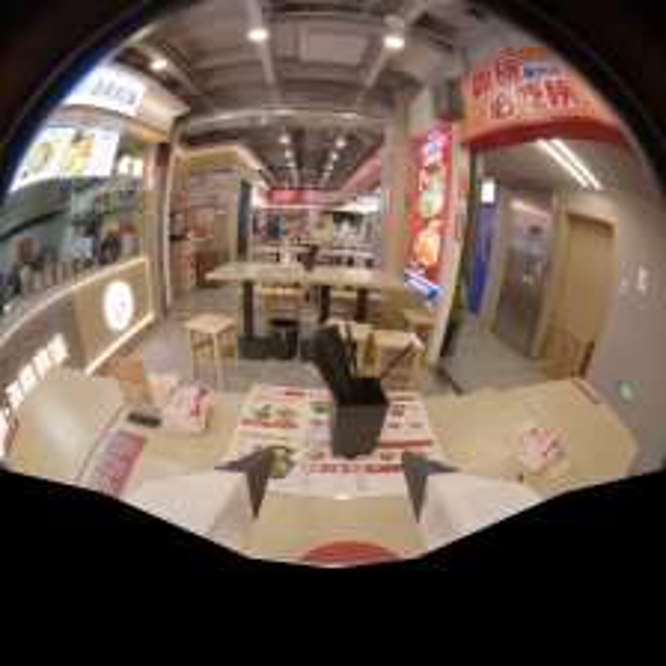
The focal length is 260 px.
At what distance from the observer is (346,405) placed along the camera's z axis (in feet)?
1.451

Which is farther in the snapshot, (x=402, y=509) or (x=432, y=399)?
(x=432, y=399)

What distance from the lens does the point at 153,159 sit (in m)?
1.733

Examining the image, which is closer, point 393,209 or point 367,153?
point 393,209

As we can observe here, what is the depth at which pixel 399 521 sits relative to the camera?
31.7 cm

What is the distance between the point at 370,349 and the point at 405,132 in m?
2.402

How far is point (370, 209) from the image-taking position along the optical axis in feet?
18.581

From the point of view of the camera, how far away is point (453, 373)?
89.87 inches

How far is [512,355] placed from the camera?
276.3 centimetres

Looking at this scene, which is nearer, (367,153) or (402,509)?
(402,509)

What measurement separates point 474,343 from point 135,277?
13.283ft

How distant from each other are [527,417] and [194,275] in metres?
4.955

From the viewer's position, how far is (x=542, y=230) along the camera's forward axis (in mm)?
2238

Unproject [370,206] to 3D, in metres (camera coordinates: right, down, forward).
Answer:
(0.884, -3.068, 5.644)

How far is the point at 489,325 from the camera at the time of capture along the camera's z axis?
3.642 m

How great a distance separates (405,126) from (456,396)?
9.502 feet

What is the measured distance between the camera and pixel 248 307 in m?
2.169

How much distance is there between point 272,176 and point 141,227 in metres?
5.060

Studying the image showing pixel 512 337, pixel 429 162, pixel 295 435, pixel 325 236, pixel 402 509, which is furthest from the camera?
pixel 325 236

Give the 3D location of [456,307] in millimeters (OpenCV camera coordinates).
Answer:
(1187, -261, 2303)

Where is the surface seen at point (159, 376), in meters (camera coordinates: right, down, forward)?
(-0.824, 0.196, 1.020)

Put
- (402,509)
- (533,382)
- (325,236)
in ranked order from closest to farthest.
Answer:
(402,509) < (533,382) < (325,236)

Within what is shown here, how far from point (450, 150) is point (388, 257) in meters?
1.375
